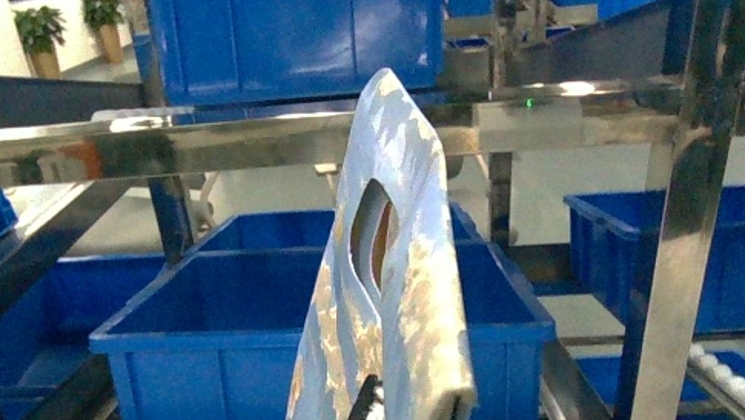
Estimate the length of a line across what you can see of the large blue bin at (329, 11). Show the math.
Actual size ≈ 32.3 cm
Edge pixels: (153, 28), (439, 2)
Apparent size = √((439 − 153)² + (28 − 2)²) = 287 px
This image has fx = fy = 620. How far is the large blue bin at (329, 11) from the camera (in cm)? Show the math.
Depth = focal length × actual size / apparent size = 620 × 32.3 / 287 = 69.8 cm
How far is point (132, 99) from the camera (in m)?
1.019
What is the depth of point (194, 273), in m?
0.916
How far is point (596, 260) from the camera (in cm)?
103.3
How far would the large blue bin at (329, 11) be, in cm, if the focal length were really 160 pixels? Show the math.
Depth = focal length × actual size / apparent size = 160 × 32.3 / 287 = 18.0 cm
